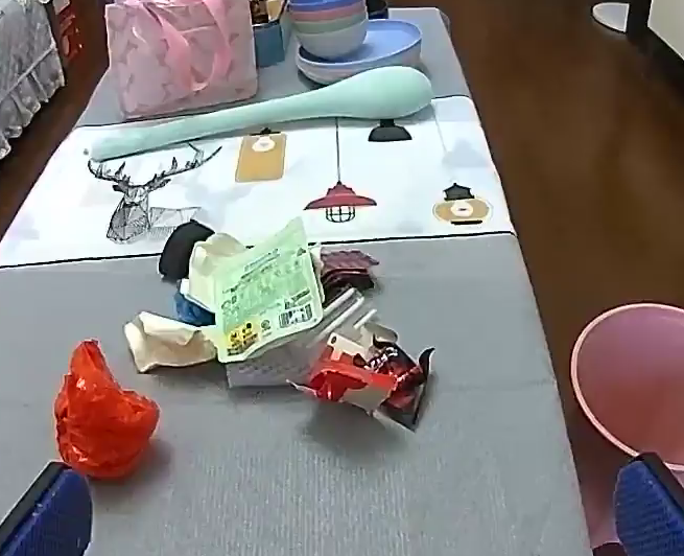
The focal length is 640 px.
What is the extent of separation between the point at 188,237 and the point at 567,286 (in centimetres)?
80.4

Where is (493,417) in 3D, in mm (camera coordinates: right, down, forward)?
(119, 110, 489)

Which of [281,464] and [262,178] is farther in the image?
[262,178]

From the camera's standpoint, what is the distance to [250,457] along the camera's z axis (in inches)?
18.71

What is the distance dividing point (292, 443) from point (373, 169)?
380mm

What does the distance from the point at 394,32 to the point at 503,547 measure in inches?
30.39

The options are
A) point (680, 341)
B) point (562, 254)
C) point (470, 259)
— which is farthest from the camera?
point (562, 254)

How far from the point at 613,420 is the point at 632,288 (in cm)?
40.7

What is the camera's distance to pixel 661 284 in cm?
116.9

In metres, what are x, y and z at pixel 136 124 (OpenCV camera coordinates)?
(-0.295, -0.220, 0.873)

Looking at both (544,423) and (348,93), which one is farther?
(348,93)

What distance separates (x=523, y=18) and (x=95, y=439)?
233.5cm

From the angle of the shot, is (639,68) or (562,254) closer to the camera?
(562,254)

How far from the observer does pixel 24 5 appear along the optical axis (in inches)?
64.06

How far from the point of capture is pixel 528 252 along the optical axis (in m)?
1.259

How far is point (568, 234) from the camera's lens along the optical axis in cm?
129.6

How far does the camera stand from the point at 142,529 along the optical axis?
0.431 meters

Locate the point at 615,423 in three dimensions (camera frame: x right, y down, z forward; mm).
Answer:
(395, 209, 853)

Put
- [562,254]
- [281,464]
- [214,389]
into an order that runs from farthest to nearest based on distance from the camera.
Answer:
[562,254], [214,389], [281,464]

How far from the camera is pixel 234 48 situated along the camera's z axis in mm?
847

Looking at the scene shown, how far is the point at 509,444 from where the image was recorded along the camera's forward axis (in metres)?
0.469

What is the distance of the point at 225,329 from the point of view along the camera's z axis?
52.6 centimetres

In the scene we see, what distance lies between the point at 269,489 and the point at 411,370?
0.474 feet
